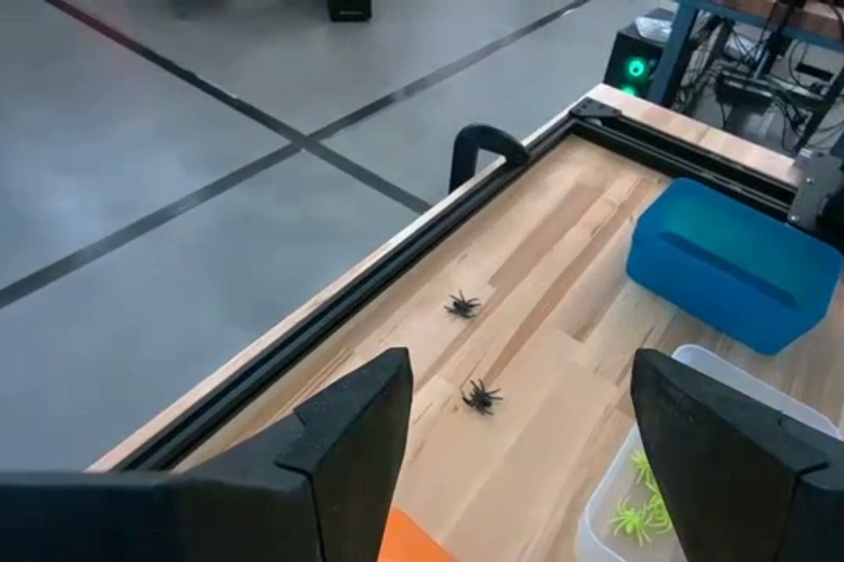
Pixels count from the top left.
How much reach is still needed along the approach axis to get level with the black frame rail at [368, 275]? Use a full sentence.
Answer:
The along-axis distance from the fingertips to the black frame rail at [368, 275] works out to 0.365 m.
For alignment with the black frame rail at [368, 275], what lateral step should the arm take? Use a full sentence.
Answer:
The lateral move that lines the hand up with the black frame rail at [368, 275] is 0.119 m to the left.
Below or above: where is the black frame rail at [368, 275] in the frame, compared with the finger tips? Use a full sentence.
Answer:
In the frame, the black frame rail at [368, 275] is above the finger tips.
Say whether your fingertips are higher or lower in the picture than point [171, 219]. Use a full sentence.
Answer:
The fingertips are lower in the picture.
